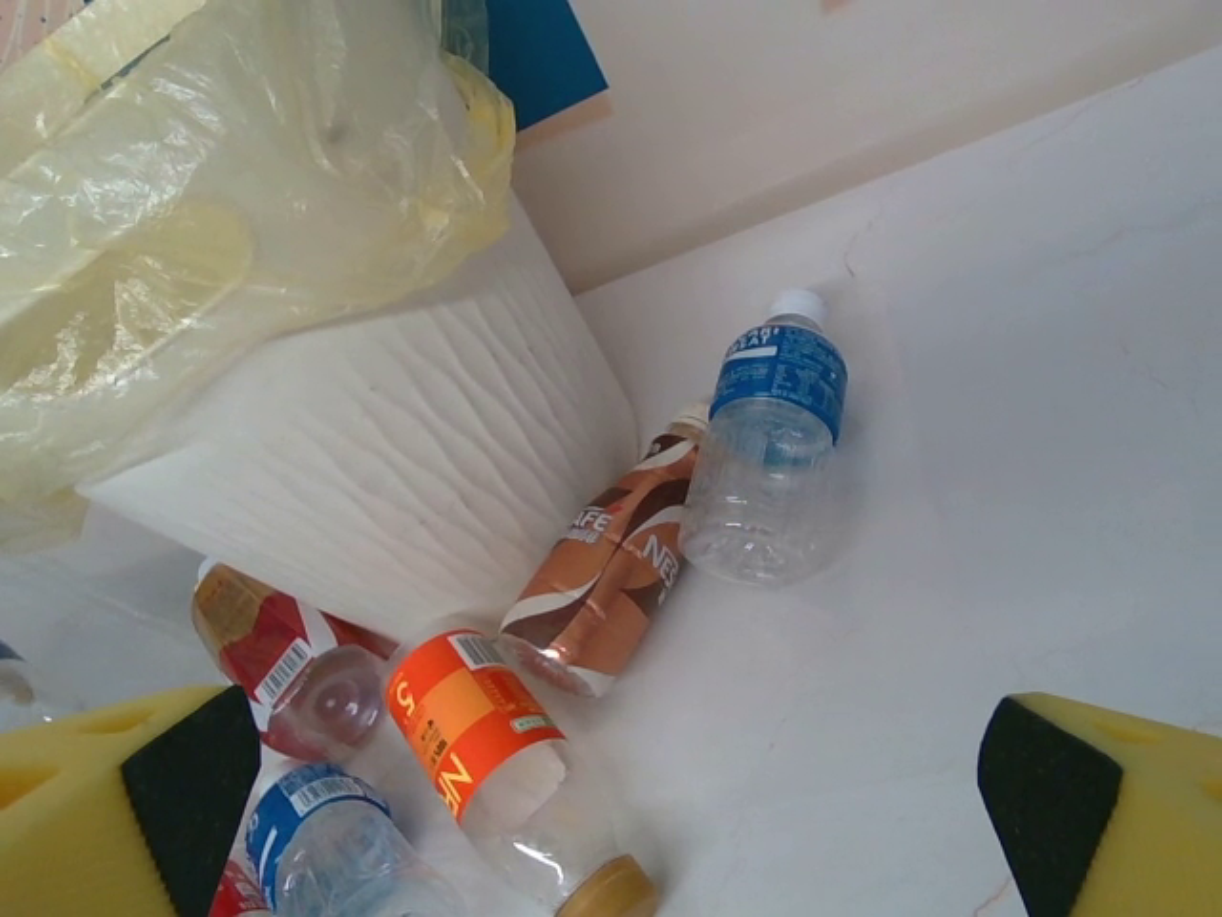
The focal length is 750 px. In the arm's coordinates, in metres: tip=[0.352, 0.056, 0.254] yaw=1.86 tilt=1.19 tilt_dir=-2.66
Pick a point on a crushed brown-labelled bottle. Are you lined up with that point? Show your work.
Crushed brown-labelled bottle: pixel (608, 575)
Going straight down, the gripper lands: below the image
Error right in the image ~ -0.089 m
Error up in the image ~ 0.140 m
Image right, in the arm's axes = (cos(yaw), sin(yaw)) = (cos(1.86), sin(1.86)) = (-0.285, 0.958)
Image up, in the arm's axes = (-sin(yaw), cos(yaw)) = (-0.958, -0.285)
Move = error right * image right + error up * image up = -0.089 * (-0.285, 0.958) + 0.140 * (-0.958, -0.285) = (-0.109, -0.125) m
New position = tip + move = (0.352, 0.056) + (-0.109, -0.125) = (0.243, -0.069) m
Length of the move = sqrt((-0.109)**2 + (-0.125)**2) = 0.166 m
Lined up (within 0.02 m)? 0.166 >= 0.02, so no
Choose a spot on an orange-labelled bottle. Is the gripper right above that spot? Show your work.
Orange-labelled bottle: pixel (480, 734)
Going straight down, the gripper lands: below the image
Error right in the image ~ -0.147 m
Error up in the image ~ 0.076 m
Image right, in the arm's axes = (cos(yaw), sin(yaw)) = (cos(1.86), sin(1.86)) = (-0.285, 0.958)
Image up, in the arm's axes = (-sin(yaw), cos(yaw)) = (-0.958, -0.285)
Move = error right * image right + error up * image up = -0.147 * (-0.285, 0.958) + 0.076 * (-0.958, -0.285) = (-0.031, -0.162) m
New position = tip + move = (0.352, 0.056) + (-0.031, -0.162) = (0.321, -0.106) m
Length of the move = sqrt((-0.031)**2 + (-0.162)**2) = 0.165 m
Lined up (within 0.02 m)? 0.165 >= 0.02, so no
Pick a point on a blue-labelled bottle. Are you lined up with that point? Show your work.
Blue-labelled bottle: pixel (774, 430)
Going straight down, the gripper lands: below the image
Error right in the image ~ -0.004 m
Error up in the image ~ 0.196 m
Image right, in the arm's axes = (cos(yaw), sin(yaw)) = (cos(1.86), sin(1.86)) = (-0.285, 0.958)
Image up, in the arm's axes = (-sin(yaw), cos(yaw)) = (-0.958, -0.285)
Move = error right * image right + error up * image up = -0.004 * (-0.285, 0.958) + 0.196 * (-0.958, -0.285) = (-0.187, -0.060) m
New position = tip + move = (0.352, 0.056) + (-0.187, -0.060) = (0.165, -0.004) m
Length of the move = sqrt((-0.187)**2 + (-0.060)**2) = 0.196 m
Lined up (within 0.02 m)? 0.196 >= 0.02, so no
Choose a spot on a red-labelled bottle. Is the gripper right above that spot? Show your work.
Red-labelled bottle: pixel (289, 660)
Going straight down, the gripper lands: below the image
Error right in the image ~ -0.266 m
Error up in the image ~ 0.127 m
Image right, in the arm's axes = (cos(yaw), sin(yaw)) = (cos(1.86), sin(1.86)) = (-0.285, 0.958)
Image up, in the arm's axes = (-sin(yaw), cos(yaw)) = (-0.958, -0.285)
Move = error right * image right + error up * image up = -0.266 * (-0.285, 0.958) + 0.127 * (-0.958, -0.285) = (-0.046, -0.291) m
New position = tip + move = (0.352, 0.056) + (-0.046, -0.291) = (0.306, -0.235) m
Length of the move = sqrt((-0.046)**2 + (-0.291)**2) = 0.295 m
Lined up (within 0.02 m)? 0.295 >= 0.02, so no
